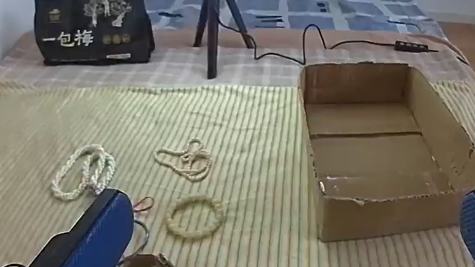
Does dragging the cardboard box at column 394, row 164 rightward take it away from the middle of the image?
Yes.

If the camera panned left, would the cardboard box at column 394, row 164's distance from the centre of the view grow?
Yes.

